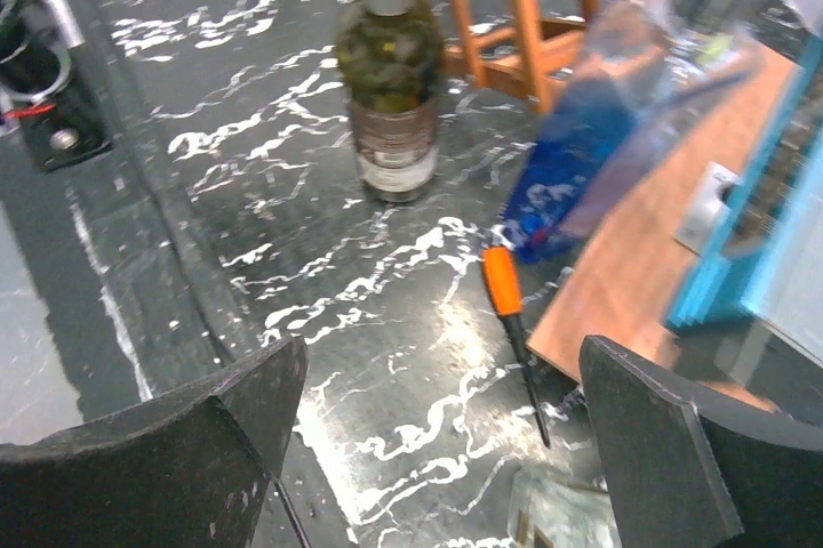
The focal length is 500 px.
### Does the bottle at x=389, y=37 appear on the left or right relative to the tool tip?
left

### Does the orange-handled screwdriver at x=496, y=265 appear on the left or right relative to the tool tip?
right

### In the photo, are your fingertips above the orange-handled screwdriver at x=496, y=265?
no

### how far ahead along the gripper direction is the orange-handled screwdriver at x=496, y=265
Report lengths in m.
0.218 m

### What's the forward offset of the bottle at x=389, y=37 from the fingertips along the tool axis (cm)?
22.2 cm

